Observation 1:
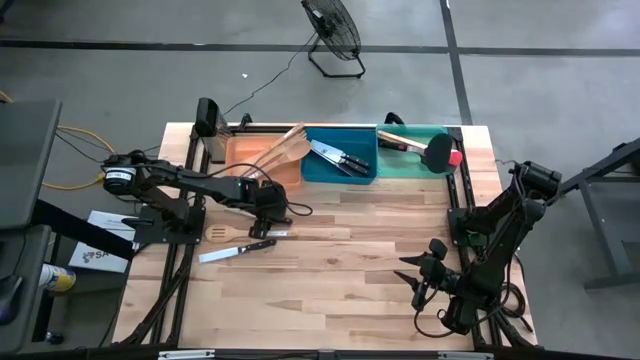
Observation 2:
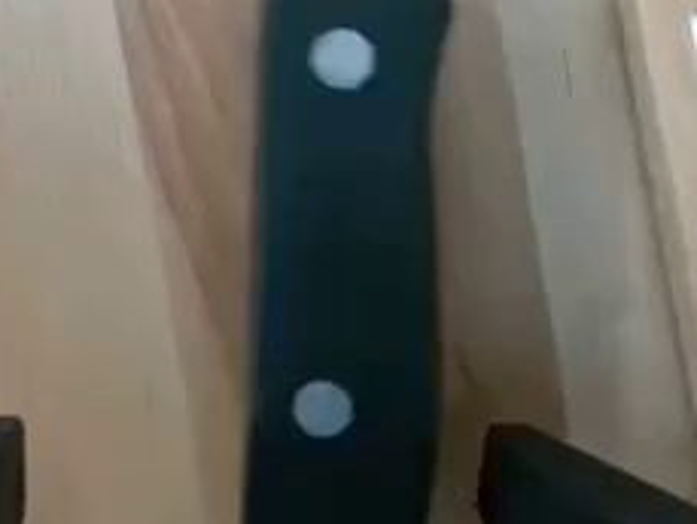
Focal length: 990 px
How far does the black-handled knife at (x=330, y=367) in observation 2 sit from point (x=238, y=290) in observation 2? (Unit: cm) 2.6 centimeters.
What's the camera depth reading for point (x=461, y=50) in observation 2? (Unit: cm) 12.2 centimeters.
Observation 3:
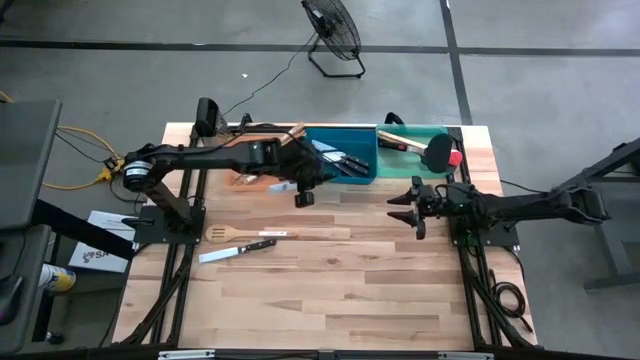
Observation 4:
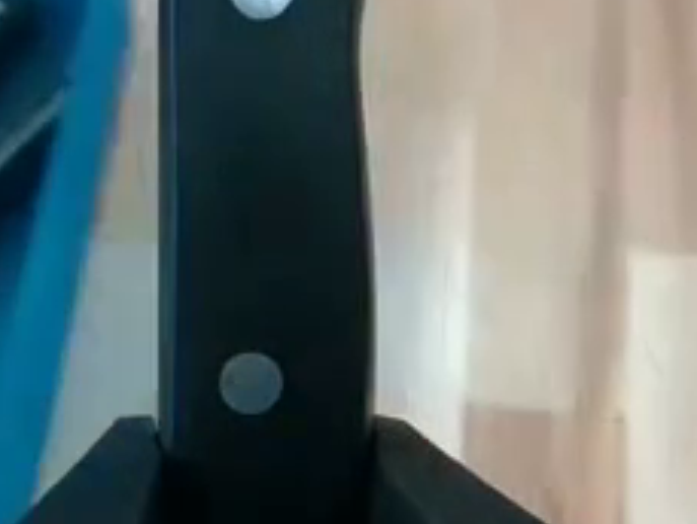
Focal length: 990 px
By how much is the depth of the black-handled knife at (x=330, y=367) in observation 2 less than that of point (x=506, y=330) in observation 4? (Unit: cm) 19.7 centimeters.
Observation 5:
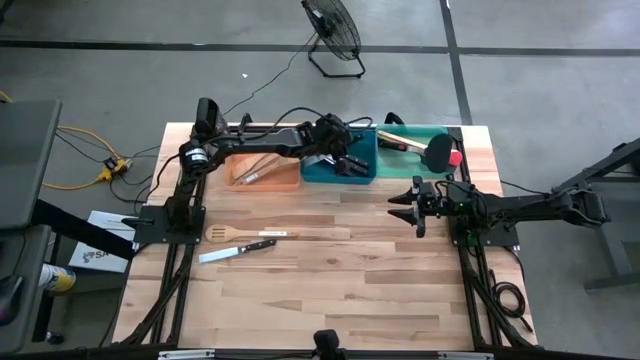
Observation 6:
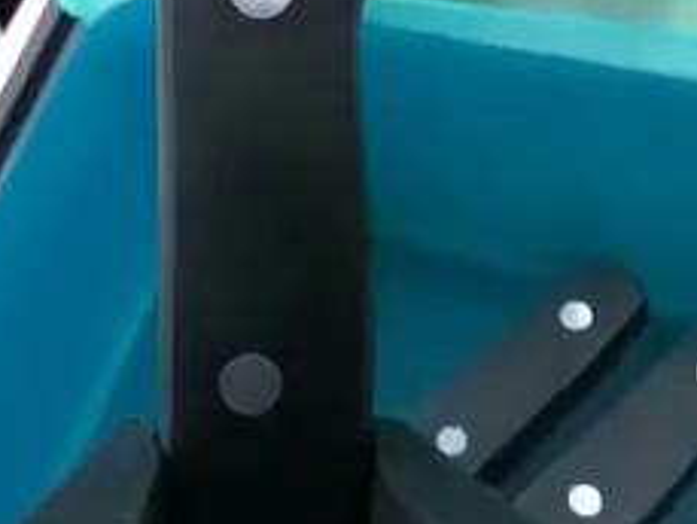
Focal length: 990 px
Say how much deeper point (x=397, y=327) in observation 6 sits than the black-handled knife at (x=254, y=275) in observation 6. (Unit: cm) 14.1 centimeters.
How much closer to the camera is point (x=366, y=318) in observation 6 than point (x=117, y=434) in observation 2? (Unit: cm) 2.8 centimeters.
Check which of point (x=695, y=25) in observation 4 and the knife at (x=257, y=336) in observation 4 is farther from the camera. Point (x=695, y=25) in observation 4.
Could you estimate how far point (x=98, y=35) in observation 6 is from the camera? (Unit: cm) 19.9 centimeters.
